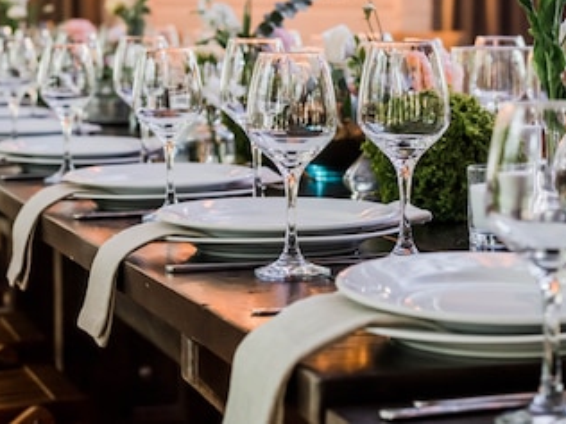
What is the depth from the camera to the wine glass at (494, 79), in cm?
221.7
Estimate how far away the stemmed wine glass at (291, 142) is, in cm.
174.3
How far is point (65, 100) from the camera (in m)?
2.680
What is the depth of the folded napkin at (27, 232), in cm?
229.5
